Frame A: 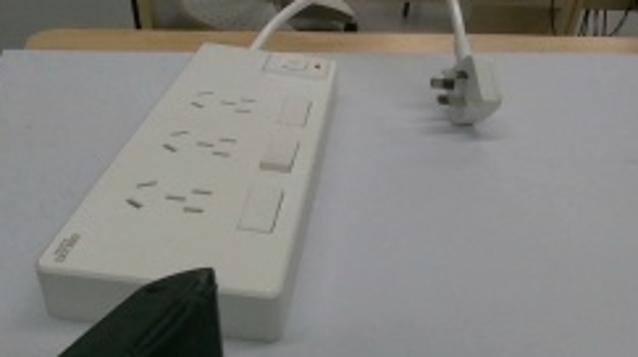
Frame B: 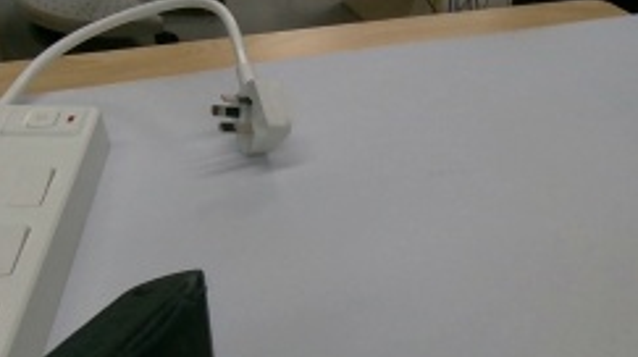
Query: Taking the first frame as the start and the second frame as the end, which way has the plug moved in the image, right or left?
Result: Left
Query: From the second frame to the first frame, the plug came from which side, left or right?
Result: Left
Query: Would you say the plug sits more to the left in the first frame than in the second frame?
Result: No
